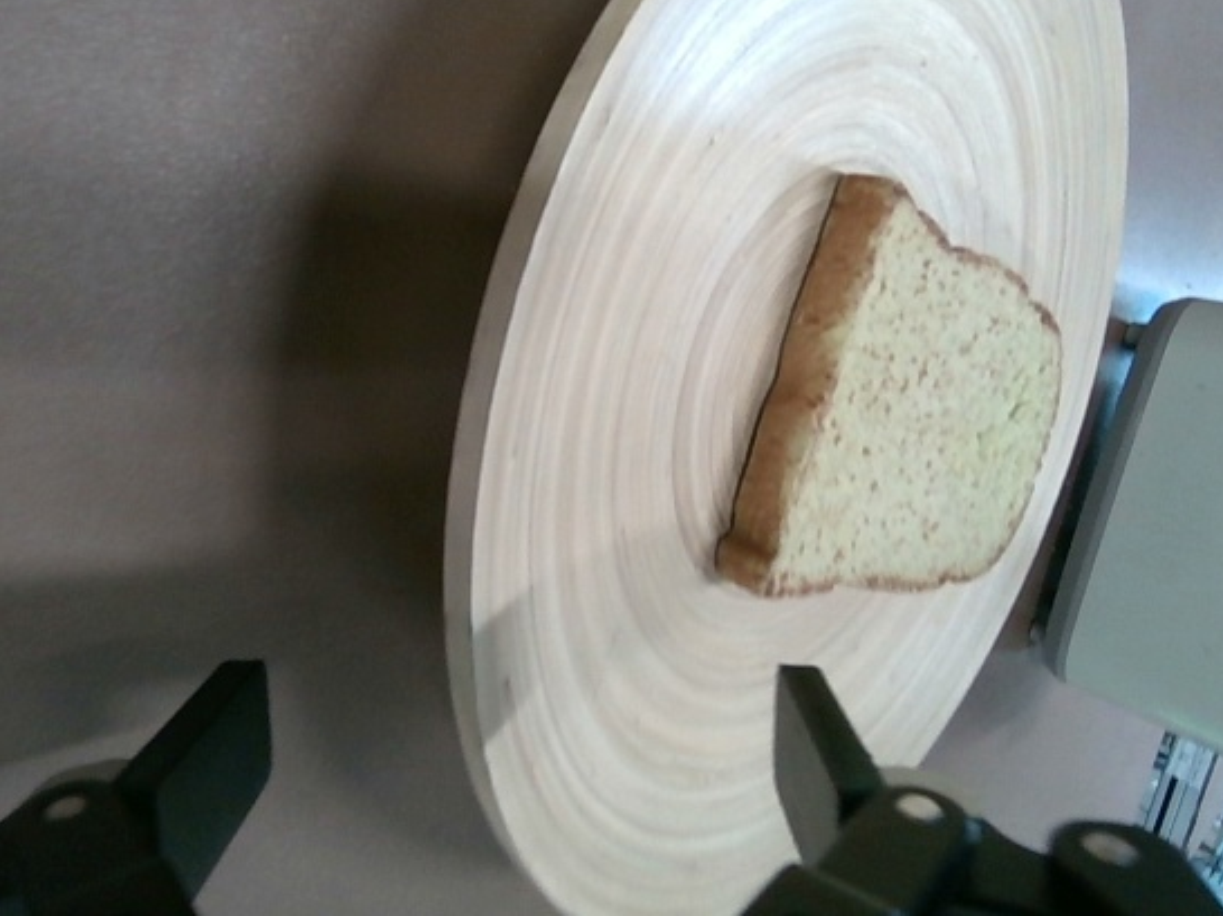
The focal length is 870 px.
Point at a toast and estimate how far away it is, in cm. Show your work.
Position in the image: (906, 404)
Edges: (853, 585), (961, 248)
Size in the image = √((961 − 853)² + (585 − 248)²) = 354 px
Physical size ≈ 10.8 cm
Distance from the camera = focal length × physical size ÷ size in the image = 870 × 10.8 ÷ 354 = 26.5 cm
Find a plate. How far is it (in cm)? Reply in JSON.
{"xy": [704, 245], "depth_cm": 20.2}
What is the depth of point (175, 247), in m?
0.14
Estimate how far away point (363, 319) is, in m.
0.16
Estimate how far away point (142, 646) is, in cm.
15.0
